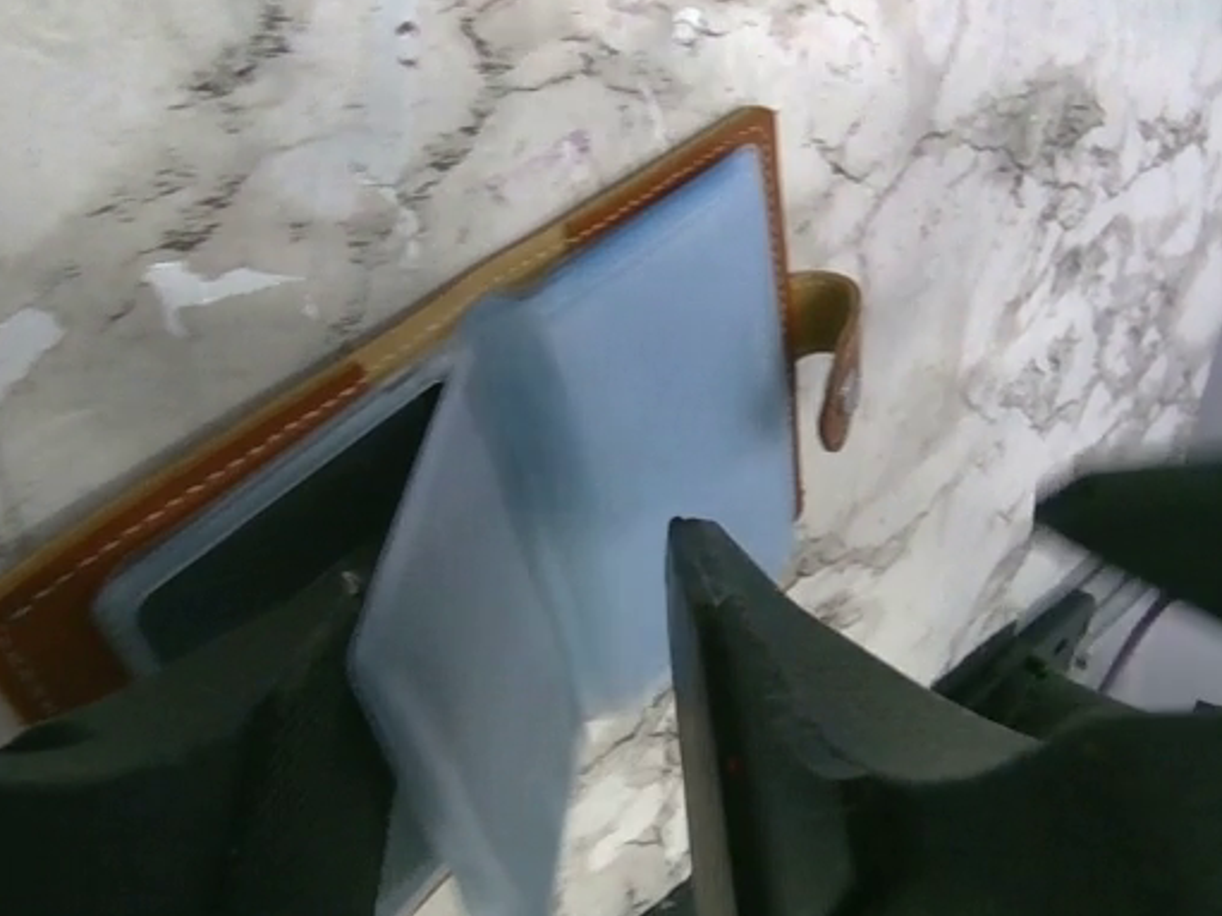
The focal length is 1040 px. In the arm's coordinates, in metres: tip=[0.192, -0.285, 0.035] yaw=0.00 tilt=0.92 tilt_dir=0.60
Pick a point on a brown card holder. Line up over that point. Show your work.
Brown card holder: at (39, 646)
Where the gripper would land: (478, 505)
Offset right in the image: about -0.061 m
Offset up in the image: about 0.002 m
Image right, in the arm's axes = (cos(yaw), sin(yaw)) = (cos(0.00), sin(0.00)) = (1.000, 0.000)
Image up, in the arm's axes = (-sin(yaw), cos(yaw)) = (0.000, 1.000)
Move = offset right * image right + offset up * image up = -0.061 * (1.000, 0.000) + 0.002 * (0.000, 1.000) = (-0.061, 0.002) m
New position = tip + move = (0.192, -0.285) + (-0.061, 0.002) = (0.131, -0.283) m
Distance to move = sqrt((-0.061)^2 + 0.002^2) = 0.061 m
Already lined up (within 0.02 m)? 0.061 >= 0.02, so no
